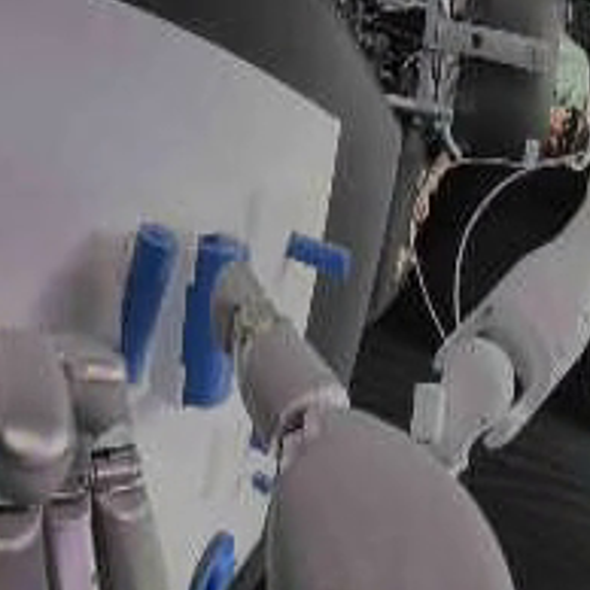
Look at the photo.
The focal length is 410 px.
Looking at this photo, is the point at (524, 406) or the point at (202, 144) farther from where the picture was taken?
the point at (524, 406)
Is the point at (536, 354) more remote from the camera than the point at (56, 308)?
yes
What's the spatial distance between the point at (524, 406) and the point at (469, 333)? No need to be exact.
9 cm
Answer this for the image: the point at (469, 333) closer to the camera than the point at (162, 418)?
no
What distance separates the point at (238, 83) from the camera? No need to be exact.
19 cm
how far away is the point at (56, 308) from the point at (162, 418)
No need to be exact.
9 cm
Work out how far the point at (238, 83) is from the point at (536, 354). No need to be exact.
38 cm
